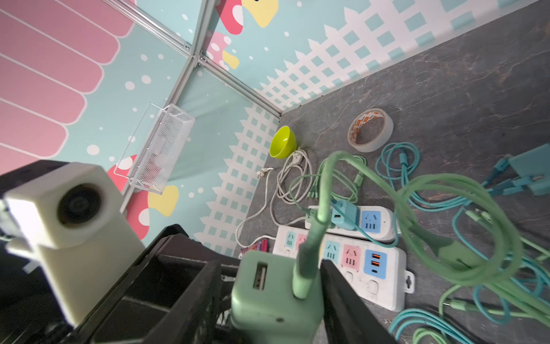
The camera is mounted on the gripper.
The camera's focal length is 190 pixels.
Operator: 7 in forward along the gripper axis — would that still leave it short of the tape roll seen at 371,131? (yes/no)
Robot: Yes.
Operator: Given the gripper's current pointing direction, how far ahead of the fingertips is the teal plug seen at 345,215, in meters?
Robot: Approximately 0.197 m.
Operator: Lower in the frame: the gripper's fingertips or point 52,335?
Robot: Point 52,335.
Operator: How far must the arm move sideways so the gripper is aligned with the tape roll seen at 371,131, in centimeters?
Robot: Right: 22.5 cm.
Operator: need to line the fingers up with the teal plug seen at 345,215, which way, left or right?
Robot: Right.
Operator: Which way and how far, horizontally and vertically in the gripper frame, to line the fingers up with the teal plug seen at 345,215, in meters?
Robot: Right: 0.125 m; down: 0.128 m.
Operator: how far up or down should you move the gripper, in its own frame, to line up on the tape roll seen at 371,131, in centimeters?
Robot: Down: 4.1 cm.
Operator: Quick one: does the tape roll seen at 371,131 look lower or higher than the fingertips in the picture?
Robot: Higher.
